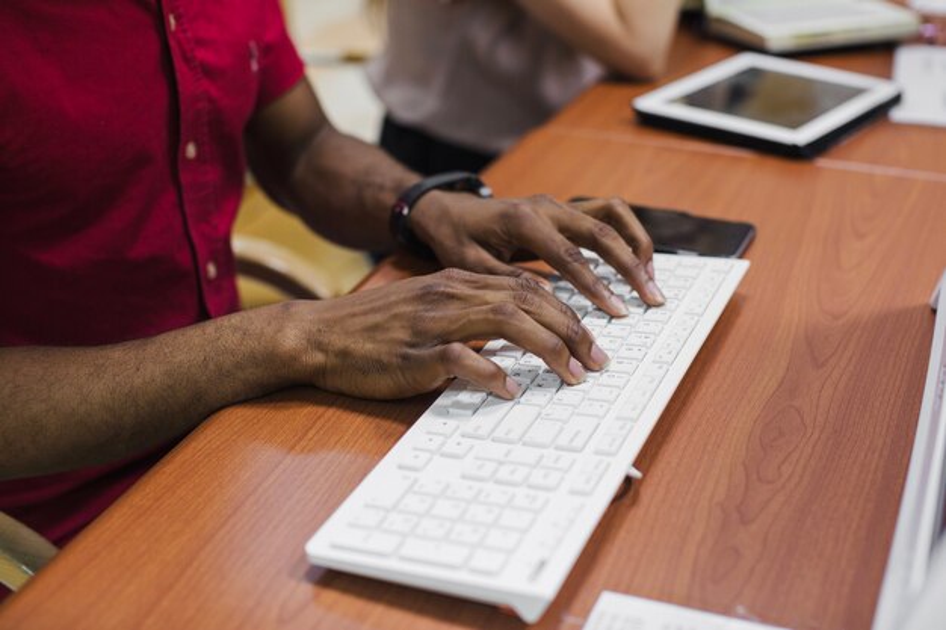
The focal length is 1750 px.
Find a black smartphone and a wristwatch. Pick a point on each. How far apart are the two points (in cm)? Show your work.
Black smartphone: at (692, 233), depth: about 138.1 cm
Wristwatch: at (414, 198), depth: about 141.7 cm
Offset across the image: about 22.2 cm
Depth offset = 141.7 - 138.1 = 3.6 cm
Distance = sqrt(offset across the image^2 + depth offset^2) = sqrt(22.2^2 + 3.6^2) = 22.5 cm
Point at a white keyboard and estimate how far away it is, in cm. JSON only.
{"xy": [526, 453], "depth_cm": 109.6}
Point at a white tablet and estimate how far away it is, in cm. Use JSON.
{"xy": [769, 105], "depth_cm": 165.7}
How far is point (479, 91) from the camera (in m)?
1.914
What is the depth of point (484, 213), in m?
1.352
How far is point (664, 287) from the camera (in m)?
1.277
